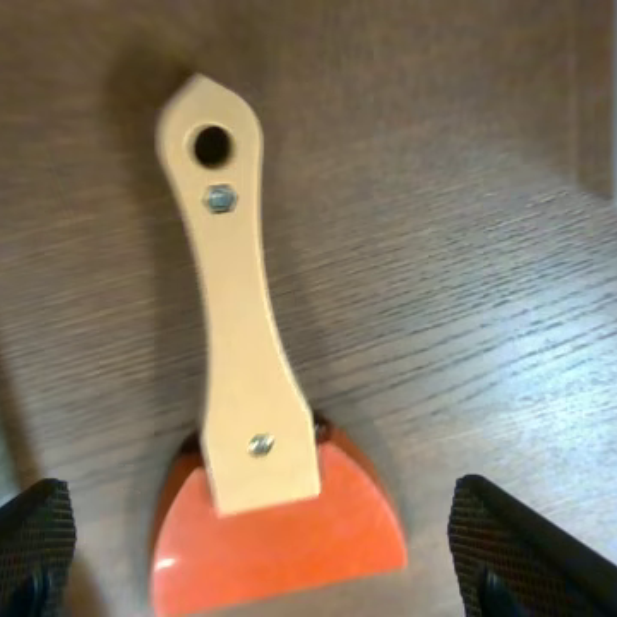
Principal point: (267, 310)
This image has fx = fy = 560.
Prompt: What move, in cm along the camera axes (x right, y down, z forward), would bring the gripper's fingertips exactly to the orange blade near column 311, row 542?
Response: 1.7, 4.8, 9.9

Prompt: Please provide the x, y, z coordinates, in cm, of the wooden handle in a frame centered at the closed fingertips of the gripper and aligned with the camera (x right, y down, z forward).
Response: -0.1, -0.1, 7.1

